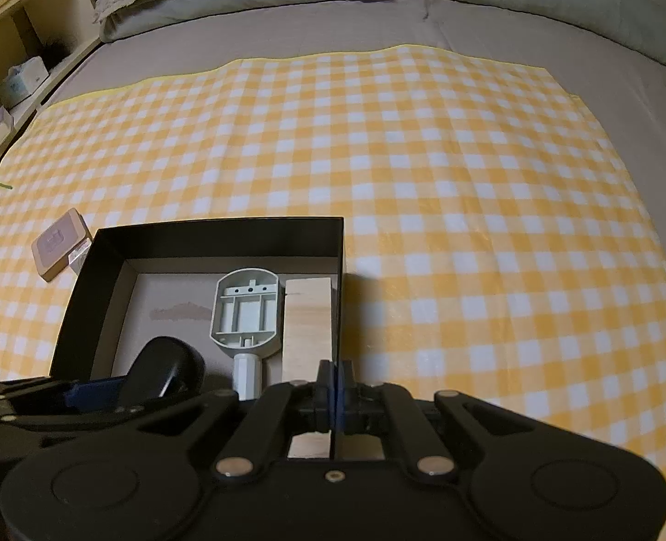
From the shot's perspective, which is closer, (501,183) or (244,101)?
(501,183)

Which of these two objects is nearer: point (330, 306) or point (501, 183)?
point (330, 306)

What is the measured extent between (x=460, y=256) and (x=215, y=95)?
38.5cm

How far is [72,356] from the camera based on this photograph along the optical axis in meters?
0.19

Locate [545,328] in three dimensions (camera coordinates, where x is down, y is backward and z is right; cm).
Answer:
(4.4, -22.8, 16.6)

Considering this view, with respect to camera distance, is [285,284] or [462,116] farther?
[462,116]

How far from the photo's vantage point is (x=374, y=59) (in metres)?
0.42

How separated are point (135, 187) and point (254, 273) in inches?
8.65

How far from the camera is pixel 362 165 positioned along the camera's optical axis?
0.32 metres

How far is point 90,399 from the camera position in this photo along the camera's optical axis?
15.5 centimetres

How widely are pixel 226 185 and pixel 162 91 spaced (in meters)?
0.28

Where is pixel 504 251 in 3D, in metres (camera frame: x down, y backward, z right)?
(-0.017, -0.264, 0.145)

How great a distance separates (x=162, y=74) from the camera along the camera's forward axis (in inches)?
18.76

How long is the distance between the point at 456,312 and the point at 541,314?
74 millimetres

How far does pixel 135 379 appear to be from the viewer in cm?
16.8

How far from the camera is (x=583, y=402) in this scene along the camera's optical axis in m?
0.20

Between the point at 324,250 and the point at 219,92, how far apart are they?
1.083ft

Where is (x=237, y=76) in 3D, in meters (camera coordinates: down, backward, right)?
(-0.281, -0.426, -0.139)

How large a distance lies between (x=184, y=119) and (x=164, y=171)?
10.0 cm

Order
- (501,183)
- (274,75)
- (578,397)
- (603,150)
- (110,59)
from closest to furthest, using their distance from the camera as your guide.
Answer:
(578,397) < (501,183) < (603,150) < (274,75) < (110,59)

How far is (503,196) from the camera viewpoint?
0.959ft

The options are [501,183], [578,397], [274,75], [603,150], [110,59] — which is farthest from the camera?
[110,59]

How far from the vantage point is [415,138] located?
338 mm
